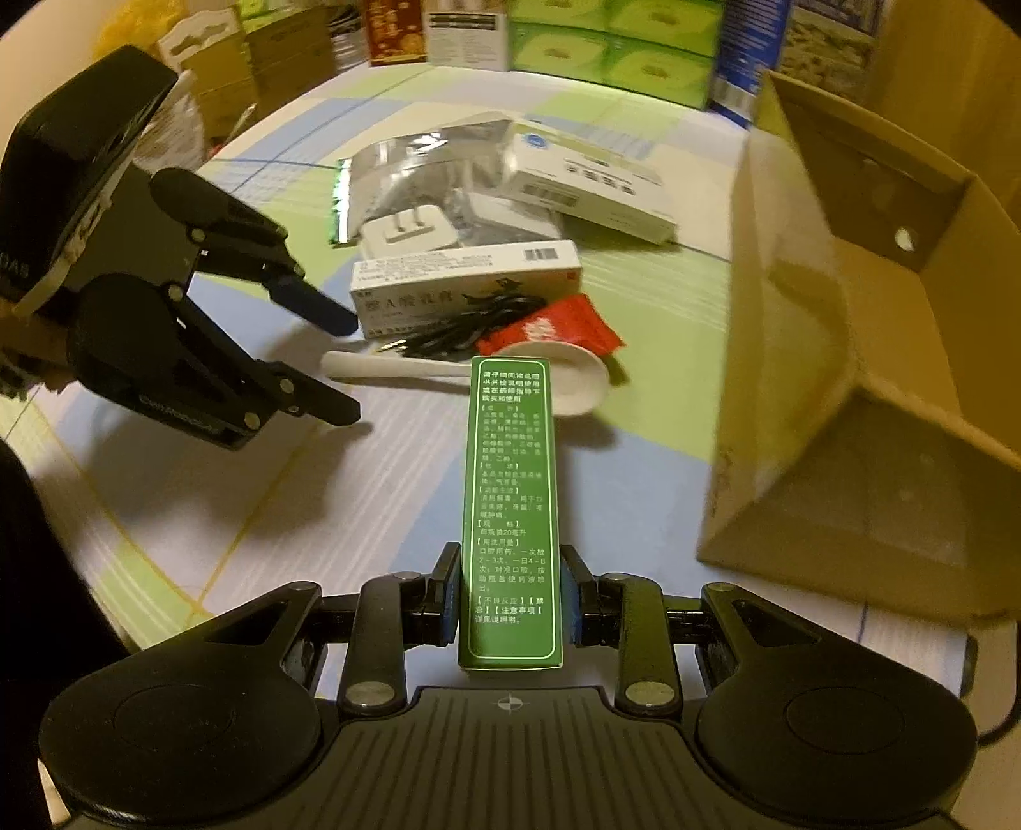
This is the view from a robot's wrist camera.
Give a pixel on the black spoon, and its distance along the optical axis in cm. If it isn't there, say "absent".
absent
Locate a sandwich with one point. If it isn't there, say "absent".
absent
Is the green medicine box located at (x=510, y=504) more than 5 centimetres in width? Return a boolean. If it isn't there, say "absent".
false
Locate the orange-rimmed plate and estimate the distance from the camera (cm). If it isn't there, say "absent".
absent
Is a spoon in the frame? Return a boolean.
true
